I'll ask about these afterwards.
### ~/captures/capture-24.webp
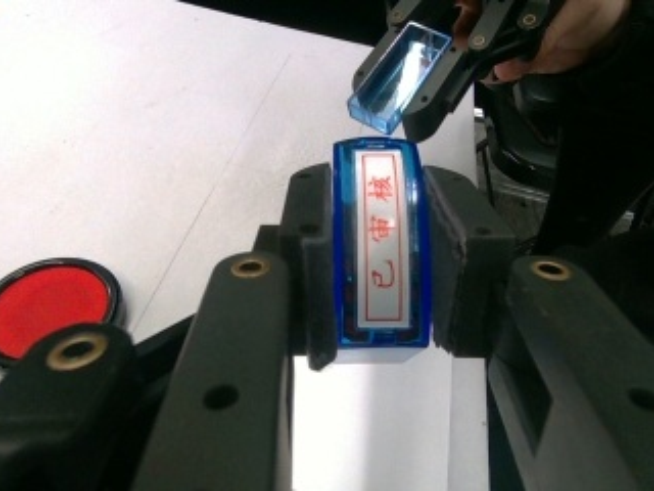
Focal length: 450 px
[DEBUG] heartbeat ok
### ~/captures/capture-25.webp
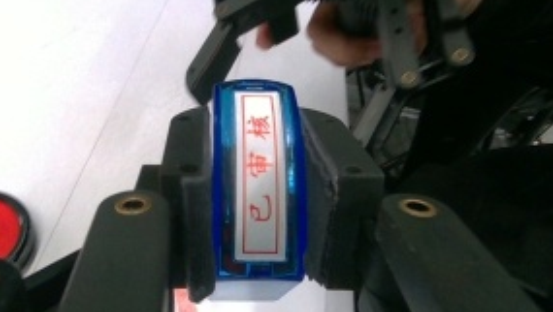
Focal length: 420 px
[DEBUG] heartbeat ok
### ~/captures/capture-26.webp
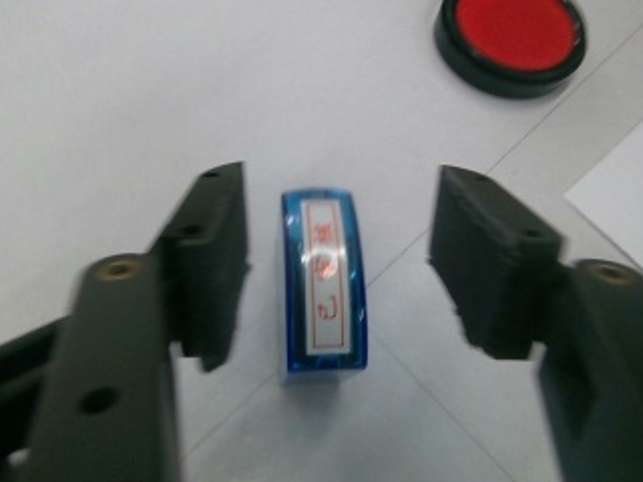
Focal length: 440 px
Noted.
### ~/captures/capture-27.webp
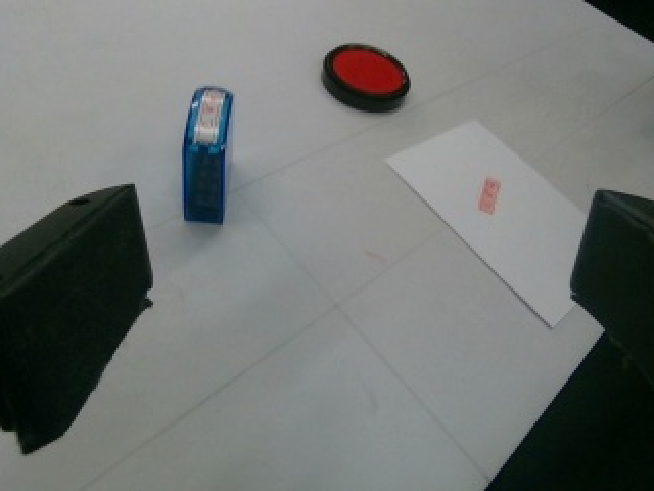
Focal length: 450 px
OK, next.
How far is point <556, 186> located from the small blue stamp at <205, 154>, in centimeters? about 25.8 cm
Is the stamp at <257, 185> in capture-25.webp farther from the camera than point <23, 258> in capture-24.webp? no
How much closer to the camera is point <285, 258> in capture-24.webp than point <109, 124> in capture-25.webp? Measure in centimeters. 23.5 cm
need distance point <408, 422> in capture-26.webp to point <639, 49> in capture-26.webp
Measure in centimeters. about 21.5 cm
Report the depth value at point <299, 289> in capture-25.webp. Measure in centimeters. about 27.0 cm
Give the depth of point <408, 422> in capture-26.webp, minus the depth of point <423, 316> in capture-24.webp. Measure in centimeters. 4.5 cm
